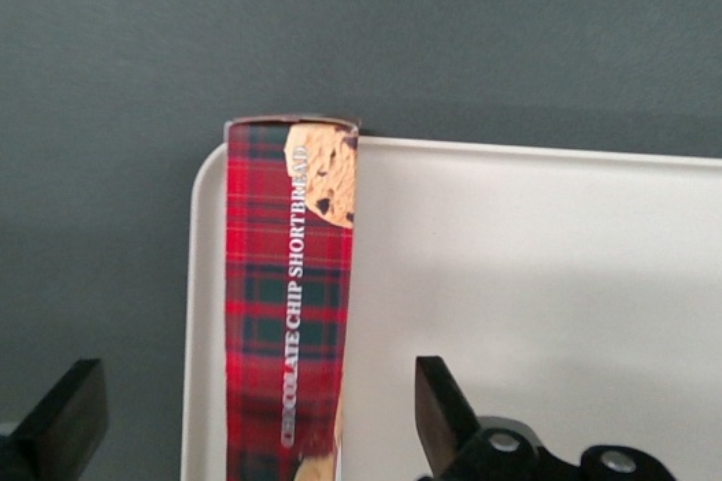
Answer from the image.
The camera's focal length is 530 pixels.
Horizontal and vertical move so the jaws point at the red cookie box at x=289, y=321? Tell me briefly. That's 1.0 cm right and 1.6 cm up.
